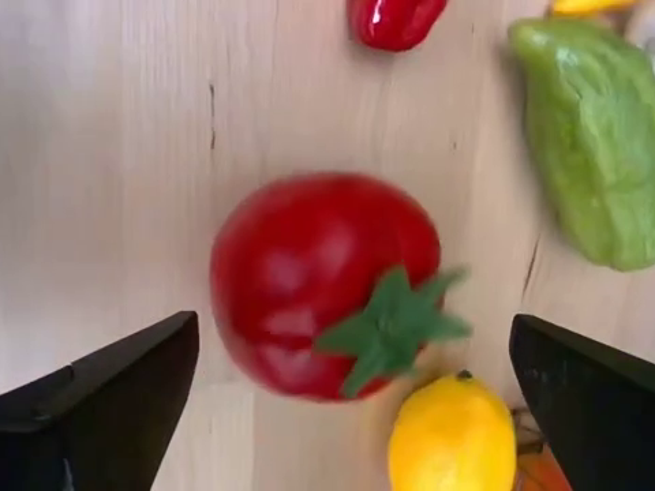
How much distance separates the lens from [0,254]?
0.408ft

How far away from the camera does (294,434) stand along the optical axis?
18.5 centimetres

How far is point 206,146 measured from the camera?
0.145m

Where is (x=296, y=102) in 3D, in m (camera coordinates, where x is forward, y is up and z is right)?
(0.155, 0.050, -0.011)

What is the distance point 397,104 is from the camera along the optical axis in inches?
6.84

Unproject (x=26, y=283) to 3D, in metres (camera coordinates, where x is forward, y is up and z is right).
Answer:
(0.129, -0.011, -0.090)

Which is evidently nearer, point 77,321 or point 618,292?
point 77,321

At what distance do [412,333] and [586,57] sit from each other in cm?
13.0

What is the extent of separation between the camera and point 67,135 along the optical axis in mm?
126

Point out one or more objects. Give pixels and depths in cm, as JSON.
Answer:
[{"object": "green stem", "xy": [389, 325], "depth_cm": 11.7}]

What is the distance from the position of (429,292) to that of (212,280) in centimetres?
6.3

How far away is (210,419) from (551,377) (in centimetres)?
12.5

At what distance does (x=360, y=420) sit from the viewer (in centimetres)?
20.1

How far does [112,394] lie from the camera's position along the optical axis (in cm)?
6.7

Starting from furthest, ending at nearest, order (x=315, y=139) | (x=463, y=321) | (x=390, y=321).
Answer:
(x=463, y=321) > (x=315, y=139) > (x=390, y=321)

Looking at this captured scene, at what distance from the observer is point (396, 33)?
149 mm

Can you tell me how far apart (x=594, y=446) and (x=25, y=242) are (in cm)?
14.9

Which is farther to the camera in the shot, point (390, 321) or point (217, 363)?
point (217, 363)
